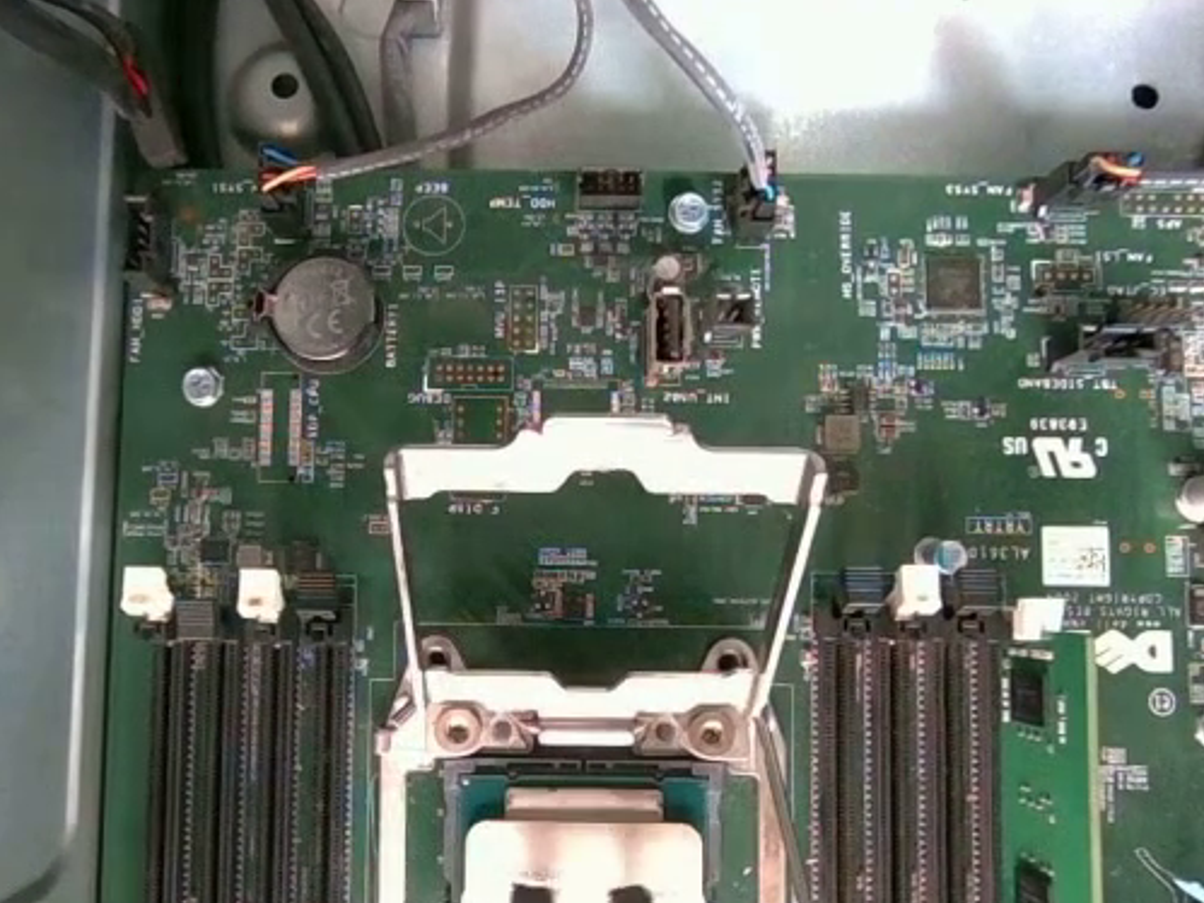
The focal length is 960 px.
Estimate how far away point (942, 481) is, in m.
0.184
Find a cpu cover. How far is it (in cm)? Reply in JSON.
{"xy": [602, 447], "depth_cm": 12.7}
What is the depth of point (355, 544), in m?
0.184
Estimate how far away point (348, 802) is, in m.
0.178
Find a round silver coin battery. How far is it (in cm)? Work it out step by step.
Pixel: (326, 307)
Edge pixels: (289, 266), (362, 359)
Span in the image = √((362 - 289)² + (359 - 266)²) = 118 px
Actual span ≈ 2.2 cm
Depth = focal length · actual span / span in the image = 960 · 2.2 / 118 = 17.9 cm
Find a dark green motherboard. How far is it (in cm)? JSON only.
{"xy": [915, 416], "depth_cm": 18.5}
